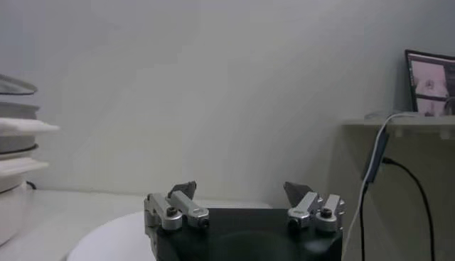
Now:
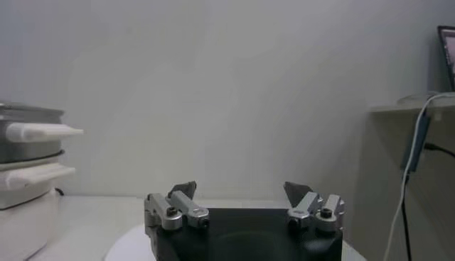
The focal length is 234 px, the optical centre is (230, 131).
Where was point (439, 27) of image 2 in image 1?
[406, 51]
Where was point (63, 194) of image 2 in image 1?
[35, 188]
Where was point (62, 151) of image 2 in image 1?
[36, 146]
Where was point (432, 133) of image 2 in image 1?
[391, 148]
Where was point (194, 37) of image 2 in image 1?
[178, 41]
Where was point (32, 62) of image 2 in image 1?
[10, 52]
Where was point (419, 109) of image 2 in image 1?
[381, 126]
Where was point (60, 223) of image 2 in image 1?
[29, 216]
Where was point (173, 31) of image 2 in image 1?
[158, 34]
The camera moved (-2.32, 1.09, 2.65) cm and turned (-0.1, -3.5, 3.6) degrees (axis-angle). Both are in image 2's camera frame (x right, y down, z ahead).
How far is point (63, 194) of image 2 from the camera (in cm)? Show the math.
Match in image 1: (35, 188)
Lens distortion: small
Without the rotation = (35, 188) rotated by (0.1, 3.5, -3.6) degrees = (62, 196)
Parallax in y = 196 − 194 = 2 px, too small to triangulate
Depth ≈ 63.0 cm
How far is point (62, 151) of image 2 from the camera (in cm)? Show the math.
Match in image 1: (36, 146)
Lens distortion: small
Without the rotation = (36, 146) rotated by (0.1, 3.5, -3.6) degrees = (60, 156)
Parallax in y = 156 − 151 = 5 px, too small to triangulate
Depth ≈ 41.3 cm
